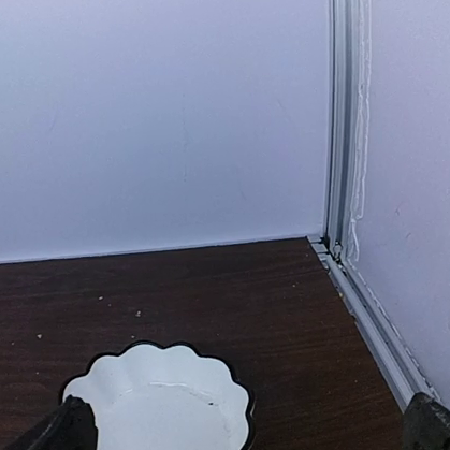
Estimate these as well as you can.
1. For alignment with the scalloped white bowl @ [161, 419], is a rightward move of the end effector required?
a. No b. Yes
a
2. How far forward until the jaws are level with the scalloped white bowl @ [161, 419]?
a. 16 cm b. 7 cm c. 4 cm d. 10 cm
d
